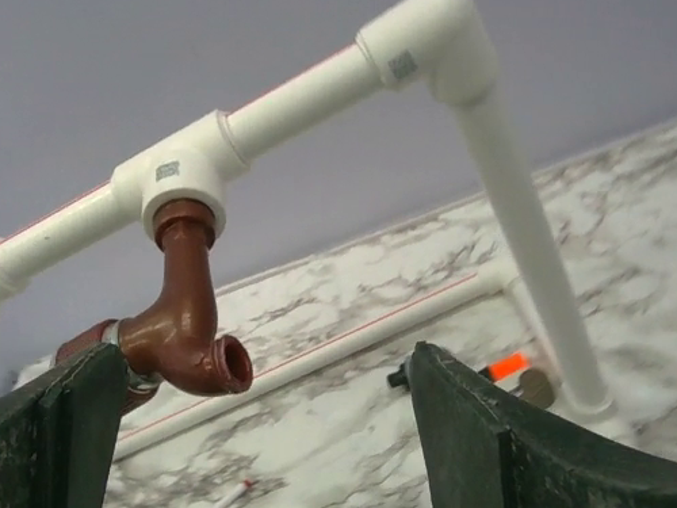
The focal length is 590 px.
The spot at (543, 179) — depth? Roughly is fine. roughly 73 cm
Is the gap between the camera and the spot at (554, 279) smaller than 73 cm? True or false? true
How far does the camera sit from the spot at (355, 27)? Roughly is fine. roughly 63 cm
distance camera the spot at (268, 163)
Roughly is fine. roughly 73 cm
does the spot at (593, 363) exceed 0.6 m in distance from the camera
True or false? false
